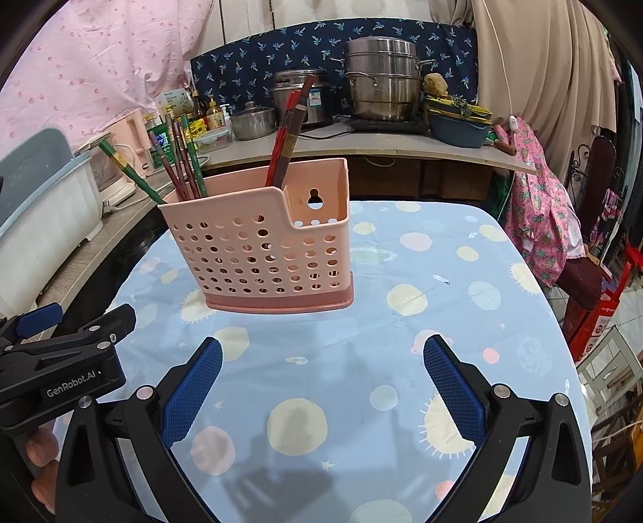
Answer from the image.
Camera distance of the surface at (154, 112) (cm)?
around 78.8 cm
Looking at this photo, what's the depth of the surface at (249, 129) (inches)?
around 32.8 in
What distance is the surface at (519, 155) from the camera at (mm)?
around 657 mm
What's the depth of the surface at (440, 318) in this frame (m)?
around 0.244 m
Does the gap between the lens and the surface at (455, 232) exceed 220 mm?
yes
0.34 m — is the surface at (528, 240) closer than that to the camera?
no
